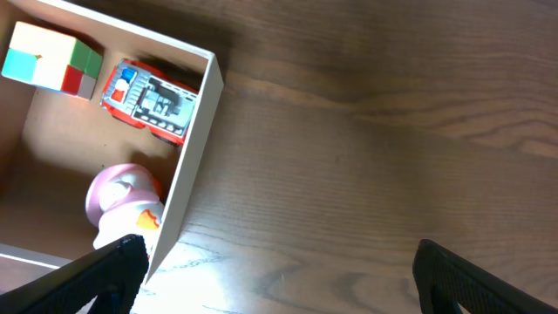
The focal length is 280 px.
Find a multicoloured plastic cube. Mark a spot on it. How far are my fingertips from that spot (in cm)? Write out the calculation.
Where the fingertips would meet: at (275, 259), depth ≈ 9.5 cm
Multicoloured plastic cube: at (51, 61), depth ≈ 24.3 cm
Forward = object depth − fingertip depth = 24.3 − 9.5 = 14.8 cm
Right of the fingertips ≈ -19.5 cm
Down from the fingertips ≈ -11.7 cm
Distance = √(forward² + right² + down²) = √(14.8² + (-19.5)² + (-11.7)²) = 27.1 cm
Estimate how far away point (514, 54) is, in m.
0.353
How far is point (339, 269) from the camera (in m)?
0.332
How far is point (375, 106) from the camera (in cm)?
33.4
